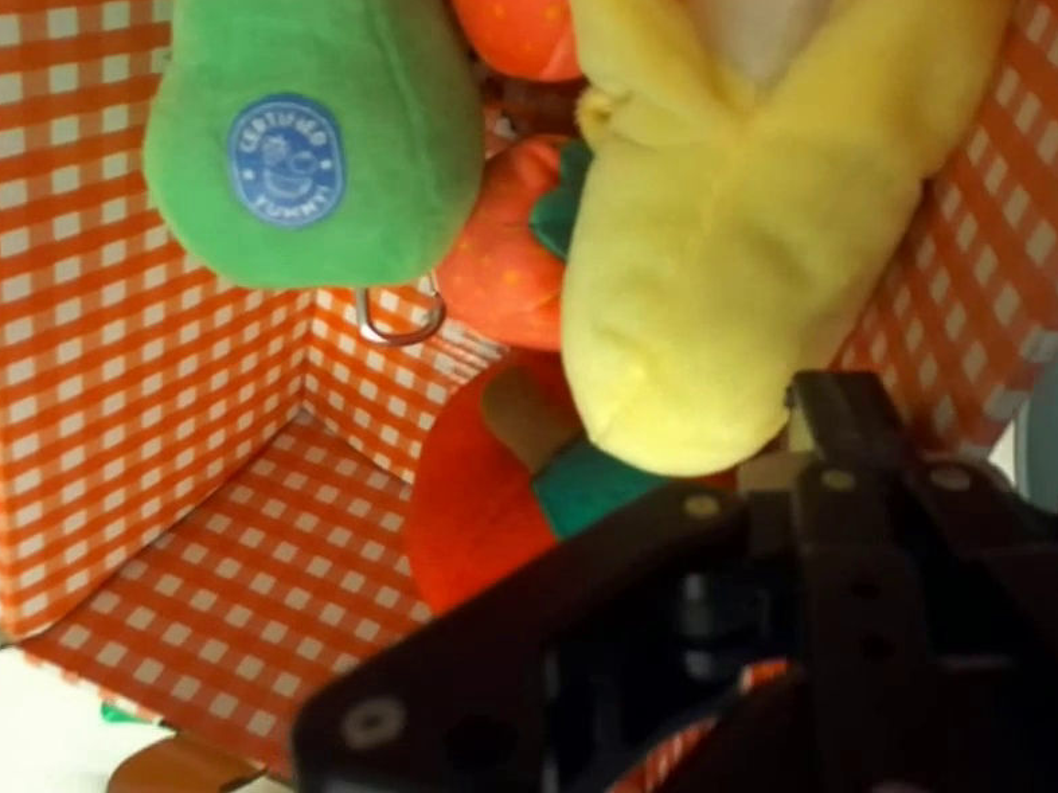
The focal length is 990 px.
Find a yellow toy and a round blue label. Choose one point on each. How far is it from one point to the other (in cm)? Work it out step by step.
Yellow toy: at (750, 199), depth: about 17.5 cm
Round blue label: at (285, 136), depth: about 18.6 cm
Gap across the image: about 8.8 cm
Depth gap = 18.6 - 17.5 = 1.1 cm
Distance = sqrt(gap across the image^2 + depth gap^2) = sqrt(8.8^2 + 1.1^2) = 8.9 cm
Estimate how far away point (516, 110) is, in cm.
23.9
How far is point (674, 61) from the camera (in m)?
0.173
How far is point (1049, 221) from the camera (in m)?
0.150
